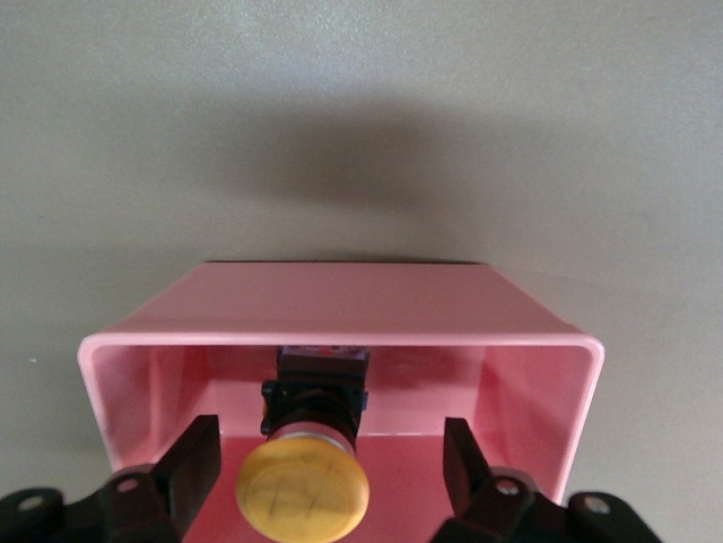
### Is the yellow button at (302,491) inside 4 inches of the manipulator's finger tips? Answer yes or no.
yes

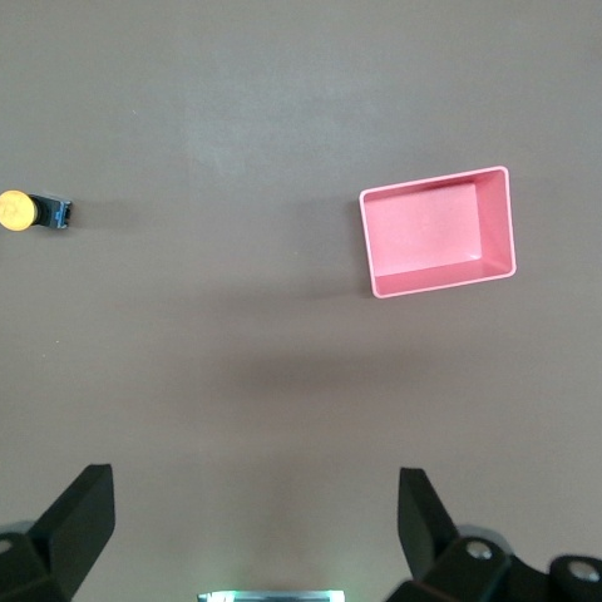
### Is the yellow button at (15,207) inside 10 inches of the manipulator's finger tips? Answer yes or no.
no

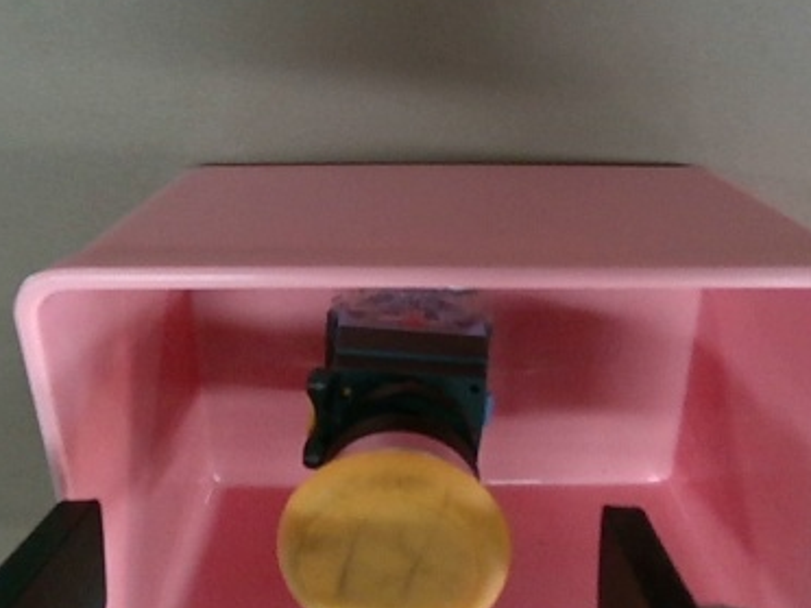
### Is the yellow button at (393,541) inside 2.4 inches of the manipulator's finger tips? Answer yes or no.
yes

